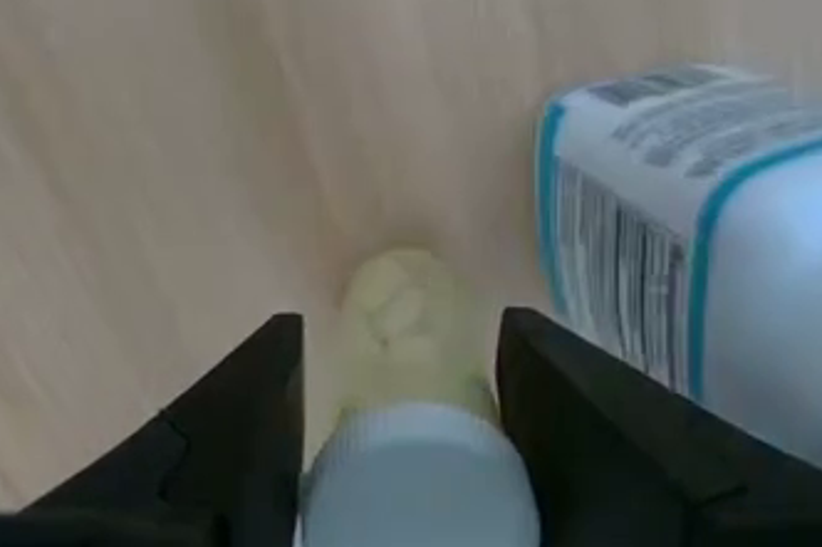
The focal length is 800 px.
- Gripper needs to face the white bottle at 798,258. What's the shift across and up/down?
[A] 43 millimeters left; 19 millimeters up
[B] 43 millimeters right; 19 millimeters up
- [B]
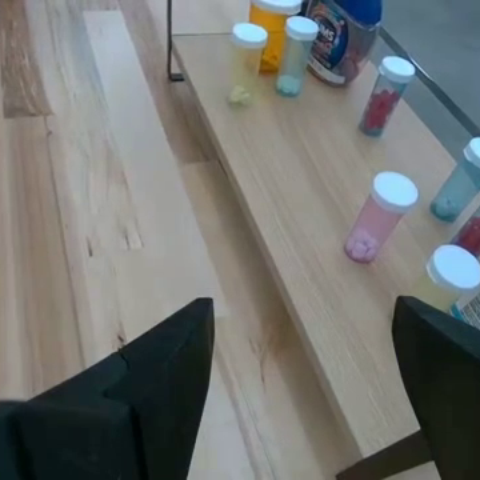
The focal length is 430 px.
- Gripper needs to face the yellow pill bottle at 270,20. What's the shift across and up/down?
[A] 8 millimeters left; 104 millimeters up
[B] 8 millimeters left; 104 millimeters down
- [A]
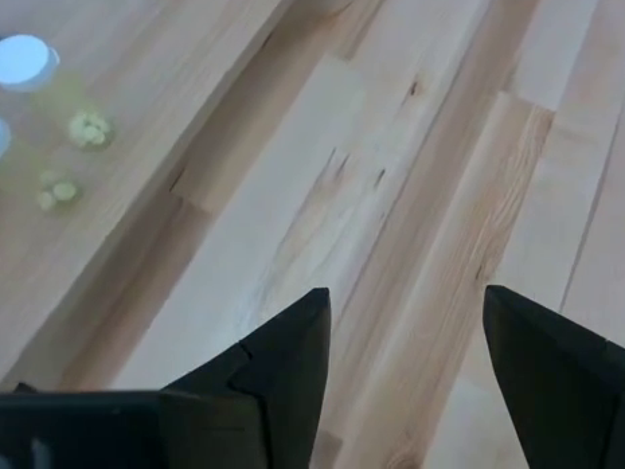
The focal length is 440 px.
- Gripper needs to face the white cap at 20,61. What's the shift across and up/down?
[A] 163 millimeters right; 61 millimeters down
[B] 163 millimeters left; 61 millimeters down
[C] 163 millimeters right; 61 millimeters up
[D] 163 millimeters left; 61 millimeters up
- [D]
